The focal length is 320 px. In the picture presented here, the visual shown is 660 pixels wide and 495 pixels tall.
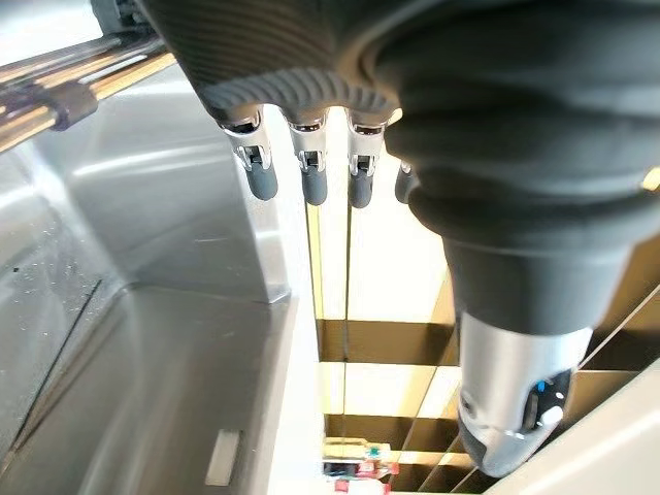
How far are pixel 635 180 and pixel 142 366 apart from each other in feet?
1.391

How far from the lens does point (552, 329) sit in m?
0.061

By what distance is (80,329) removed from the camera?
36.9 cm

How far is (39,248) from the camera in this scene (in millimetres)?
324

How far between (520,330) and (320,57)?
70 millimetres

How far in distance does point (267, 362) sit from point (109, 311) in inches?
8.58

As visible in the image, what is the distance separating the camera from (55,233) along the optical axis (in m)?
0.339

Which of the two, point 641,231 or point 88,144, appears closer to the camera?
point 641,231

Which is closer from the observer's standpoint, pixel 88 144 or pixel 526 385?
pixel 526 385

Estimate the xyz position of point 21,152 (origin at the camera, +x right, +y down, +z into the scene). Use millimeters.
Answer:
(-296, -107, 300)

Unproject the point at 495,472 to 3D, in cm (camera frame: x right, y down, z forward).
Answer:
(4.3, 5.6, 8.7)

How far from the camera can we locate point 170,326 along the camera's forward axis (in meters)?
0.397

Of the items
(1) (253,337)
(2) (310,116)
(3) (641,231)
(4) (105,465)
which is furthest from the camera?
(1) (253,337)

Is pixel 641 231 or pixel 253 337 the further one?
pixel 253 337

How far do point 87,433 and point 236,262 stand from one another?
0.219m

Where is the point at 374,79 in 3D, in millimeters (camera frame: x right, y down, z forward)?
(7, -36, 62)

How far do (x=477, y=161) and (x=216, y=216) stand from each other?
0.340m

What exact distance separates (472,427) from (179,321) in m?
0.394

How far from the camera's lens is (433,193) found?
63 millimetres

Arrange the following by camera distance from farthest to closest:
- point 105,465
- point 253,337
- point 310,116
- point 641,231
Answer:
1. point 253,337
2. point 105,465
3. point 310,116
4. point 641,231

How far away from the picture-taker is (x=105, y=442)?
0.301 metres

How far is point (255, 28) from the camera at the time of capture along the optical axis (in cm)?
6.6

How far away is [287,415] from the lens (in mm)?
347
